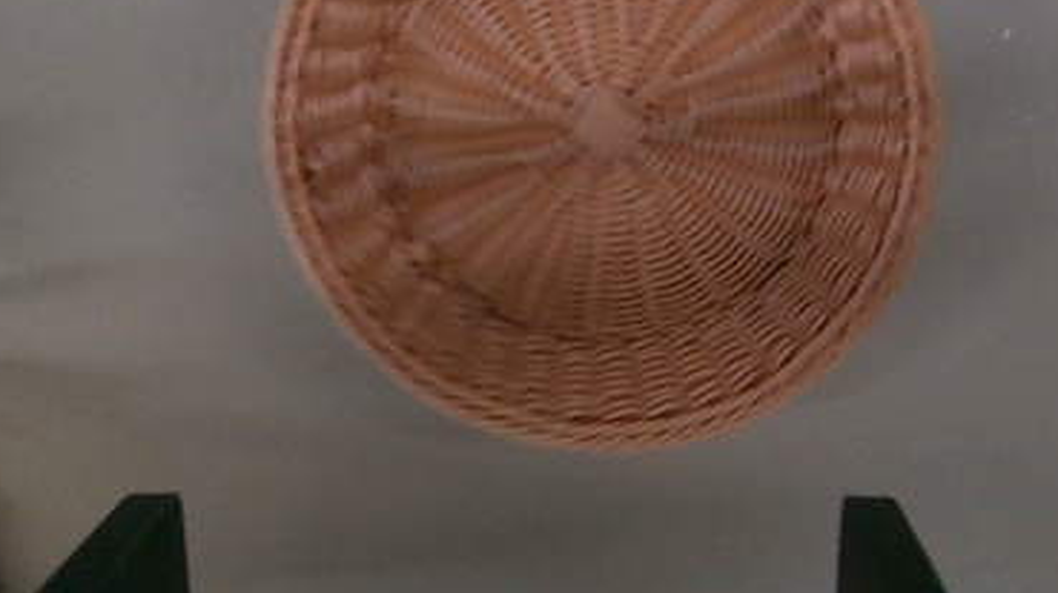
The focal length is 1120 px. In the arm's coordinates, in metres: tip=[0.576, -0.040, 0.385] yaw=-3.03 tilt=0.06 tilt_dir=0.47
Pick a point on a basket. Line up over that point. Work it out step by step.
Basket: at (603, 116)
Where the gripper would land: (618, 123)
Error right in the picture ≈ -0.008 m
Error up in the picture ≈ 0.003 m
Picture right, in the arm's axes = (cos(yaw), sin(yaw)) = (cos(-3.03), sin(-3.03)) = (-0.994, -0.111)
Picture up, in the arm's axes = (-sin(yaw), cos(yaw)) = (0.111, -0.994)
Move = error right · picture right + error up · picture up = -0.008 · (-0.994, -0.111) + 0.003 · (0.111, -0.994) = (0.008, -0.002) m
Target = tip + move = (0.576, -0.040) + (0.008, -0.002) = (0.584, -0.042) m
Length of the move = √(0.008² + (-0.002)²) = 0.008 m
Already lined up (within 0.02 m)? 0.008 < 0.02, so yes
